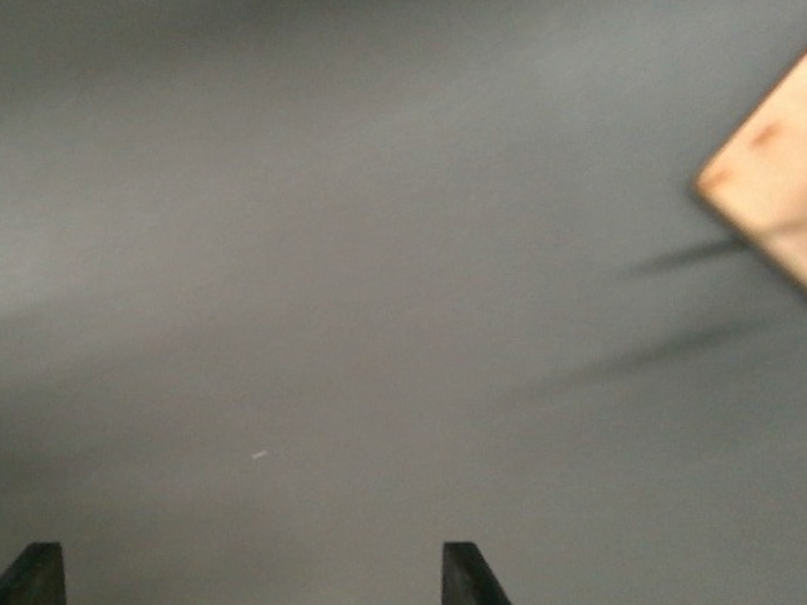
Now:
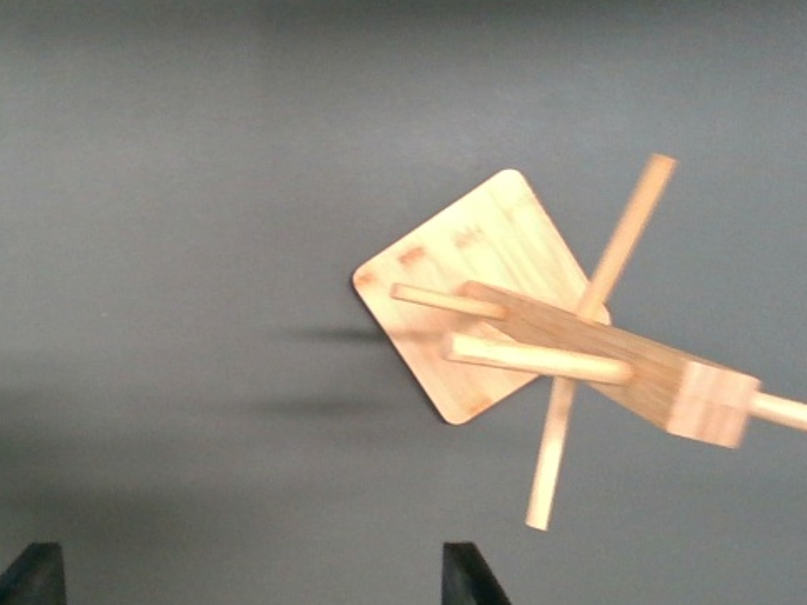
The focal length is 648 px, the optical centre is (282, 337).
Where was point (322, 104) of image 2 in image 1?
out of view
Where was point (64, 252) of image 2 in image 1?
[348, 245]
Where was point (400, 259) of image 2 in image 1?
[753, 144]
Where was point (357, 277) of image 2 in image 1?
[700, 182]
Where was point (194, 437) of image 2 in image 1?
[545, 419]
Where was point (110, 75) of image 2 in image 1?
[360, 27]
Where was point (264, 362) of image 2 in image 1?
[610, 309]
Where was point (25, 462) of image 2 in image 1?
[351, 503]
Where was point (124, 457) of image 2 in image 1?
[467, 466]
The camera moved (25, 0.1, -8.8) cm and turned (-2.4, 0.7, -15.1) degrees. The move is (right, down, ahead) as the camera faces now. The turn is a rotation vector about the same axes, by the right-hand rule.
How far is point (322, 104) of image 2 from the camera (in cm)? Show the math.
Match in image 1: out of view, so can't triangulate
Estimated depth ≈ 52.7 cm
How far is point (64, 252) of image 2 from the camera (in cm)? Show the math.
Match in image 1: (348, 245)
Lens distortion: small
Corrected for the turn = (348, 245) rotated by (2.4, -0.7, 15.1) degrees = (366, 237)
Parallax in x = 366 − 64 = 302 px
Pixels from centre = 366 − 282 = 84 px
Depth = (focal length × move right − pixels from centre × move ahead) ÷ parallax = (648 × 25 − 84 × (-8.8)) ÷ 302 = (16200 − (-739.2)) ÷ 302 = 16939.2 ÷ 302 = 56.1 cm
